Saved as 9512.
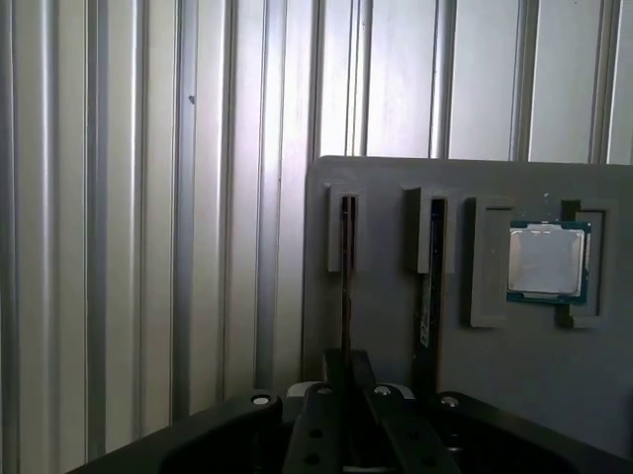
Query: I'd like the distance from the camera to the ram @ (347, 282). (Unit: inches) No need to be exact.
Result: 7 in
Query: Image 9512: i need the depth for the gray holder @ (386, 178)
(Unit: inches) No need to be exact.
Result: 7 in
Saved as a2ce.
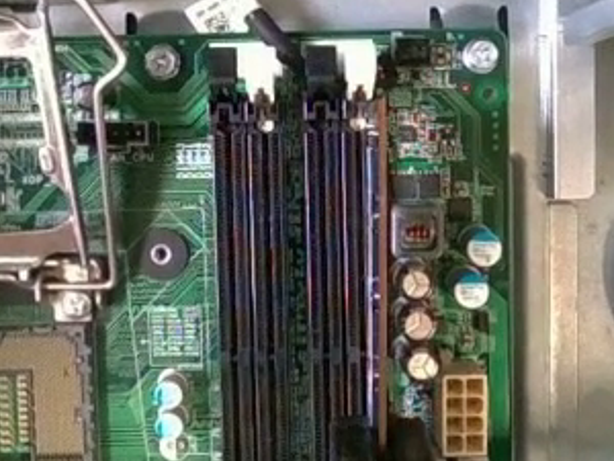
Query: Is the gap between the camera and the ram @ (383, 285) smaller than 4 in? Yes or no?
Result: no
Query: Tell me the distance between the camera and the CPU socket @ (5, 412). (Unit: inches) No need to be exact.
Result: 7 in
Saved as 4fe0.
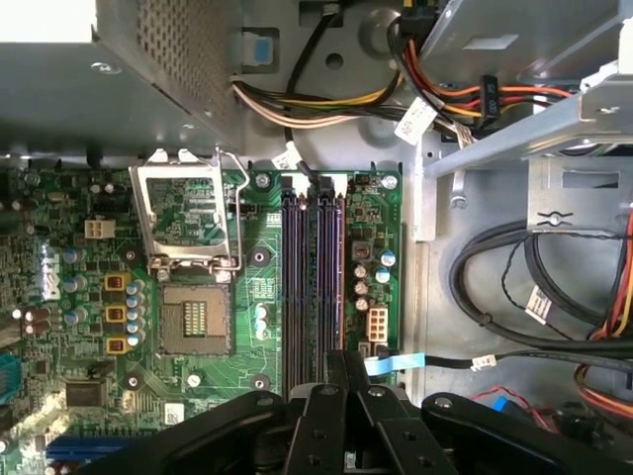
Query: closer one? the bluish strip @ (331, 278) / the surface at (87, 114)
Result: the surface at (87, 114)
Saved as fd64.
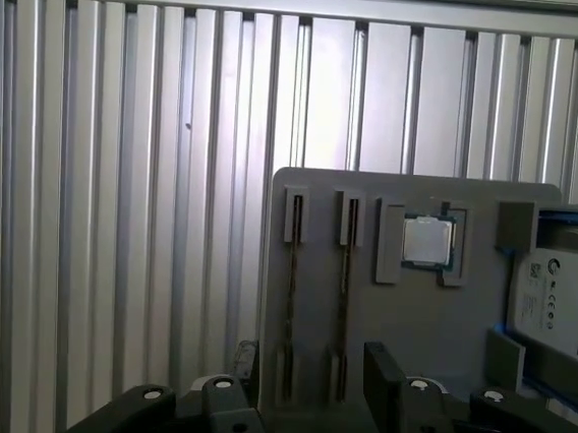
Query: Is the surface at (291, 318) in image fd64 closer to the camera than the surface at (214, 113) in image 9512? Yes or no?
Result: no
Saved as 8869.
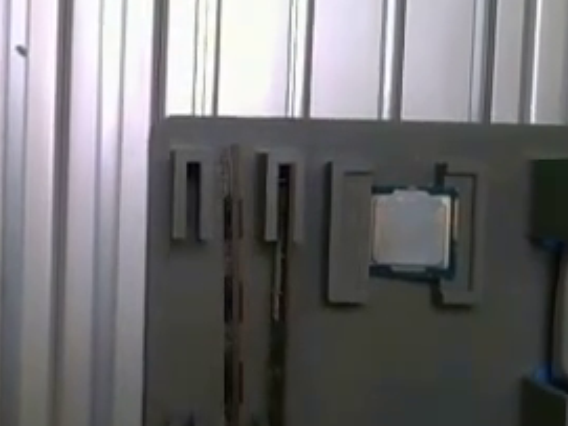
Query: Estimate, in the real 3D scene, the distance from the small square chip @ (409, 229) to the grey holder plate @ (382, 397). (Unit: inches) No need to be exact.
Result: 3 in
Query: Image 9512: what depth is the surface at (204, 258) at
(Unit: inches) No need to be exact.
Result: 7 in
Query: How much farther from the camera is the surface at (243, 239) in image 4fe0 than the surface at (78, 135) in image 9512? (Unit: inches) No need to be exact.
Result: 2 in
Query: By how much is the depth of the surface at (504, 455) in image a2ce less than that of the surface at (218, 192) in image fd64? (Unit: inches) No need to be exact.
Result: 3 in
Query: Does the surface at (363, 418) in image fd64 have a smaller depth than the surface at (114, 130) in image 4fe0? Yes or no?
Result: no
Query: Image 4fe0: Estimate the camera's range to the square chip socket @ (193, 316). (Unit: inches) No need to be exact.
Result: 9 in
